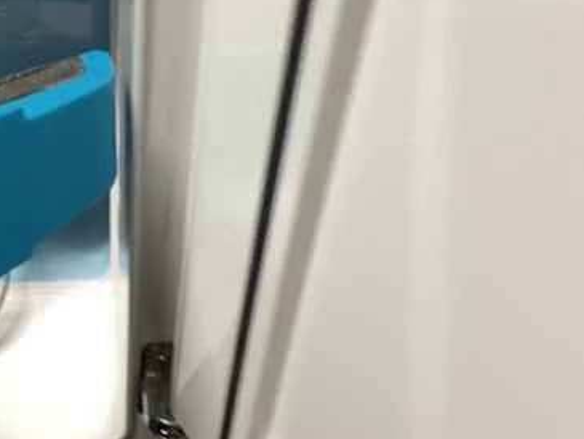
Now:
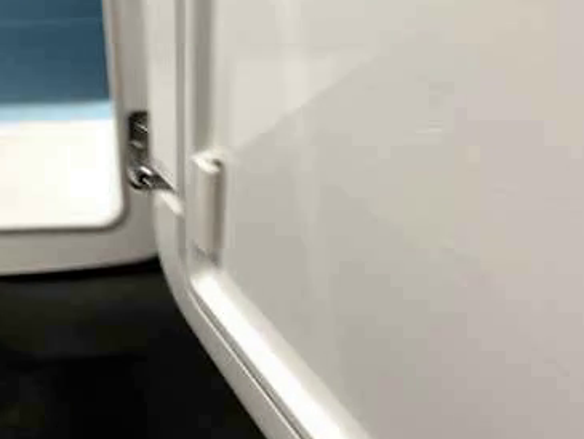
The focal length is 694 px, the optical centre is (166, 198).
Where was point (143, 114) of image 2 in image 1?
[166, 345]
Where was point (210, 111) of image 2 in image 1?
[269, 411]
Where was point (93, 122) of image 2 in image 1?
[78, 277]
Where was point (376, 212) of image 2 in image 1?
out of view
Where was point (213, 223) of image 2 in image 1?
out of view
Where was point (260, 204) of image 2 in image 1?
out of view
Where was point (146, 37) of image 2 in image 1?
[179, 281]
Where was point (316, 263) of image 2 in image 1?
out of view
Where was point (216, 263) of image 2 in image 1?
out of view
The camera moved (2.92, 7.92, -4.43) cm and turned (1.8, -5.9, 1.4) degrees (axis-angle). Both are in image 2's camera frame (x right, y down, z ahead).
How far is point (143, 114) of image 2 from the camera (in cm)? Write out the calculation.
Same point in image 1: (166, 345)
Lens distortion: small
Without the rotation = (166, 345) rotated by (-1.8, 5.9, -1.4) degrees = (242, 368)
Disparity in y = 368 - 114 = 254 px
Pixels from centre = 368 - 198 = 170 px
Depth = (focal length * move down - pixels from centre * move ahead) / disparity = (694 * 7.92 - 170 * (-4.43)) / 254 = (5496.48 - (-753.1)) / 254 = 6249.58 / 254 = 24.6 cm
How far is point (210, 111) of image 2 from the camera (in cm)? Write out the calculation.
Same point in image 1: (269, 411)
Lens distortion: small
Without the rotation = (269, 411) rotated by (-1.8, 5.9, -1.4) degrees = (351, 436)
Disparity in y = 436 - 111 = 325 px
Pixels from centre = 436 - 198 = 238 px
Depth = (focal length * move down - pixels from centre * move ahead) / disparity = (694 * 7.92 - 238 * (-4.43)) / 325 = (5496.48 - (-1054.34)) / 325 = 6550.82 / 325 = 20.2 cm
